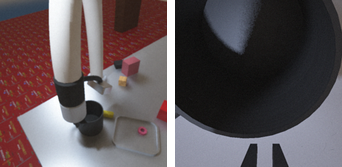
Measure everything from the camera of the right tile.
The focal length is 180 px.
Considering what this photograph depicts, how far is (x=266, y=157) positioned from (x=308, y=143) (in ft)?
0.175

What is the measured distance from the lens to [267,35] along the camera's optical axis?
0.152 metres

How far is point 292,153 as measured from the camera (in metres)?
0.215

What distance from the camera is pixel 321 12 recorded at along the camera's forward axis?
8.4 cm

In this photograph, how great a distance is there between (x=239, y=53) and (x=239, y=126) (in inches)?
2.89

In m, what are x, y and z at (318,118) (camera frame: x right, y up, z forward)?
(0.063, -0.037, 0.192)

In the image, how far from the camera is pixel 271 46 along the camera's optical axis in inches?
6.15

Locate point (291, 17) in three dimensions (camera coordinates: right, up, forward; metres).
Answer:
(0.026, 0.052, 0.145)

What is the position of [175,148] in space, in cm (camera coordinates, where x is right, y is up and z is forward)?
(-9.5, -7.5, 21.7)

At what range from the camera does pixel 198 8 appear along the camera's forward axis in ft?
0.429

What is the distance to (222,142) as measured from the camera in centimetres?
21.1

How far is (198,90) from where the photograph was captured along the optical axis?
0.383ft

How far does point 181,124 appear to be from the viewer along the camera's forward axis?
0.661ft

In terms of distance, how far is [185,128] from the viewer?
20.4 centimetres

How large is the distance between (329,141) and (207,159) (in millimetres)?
145
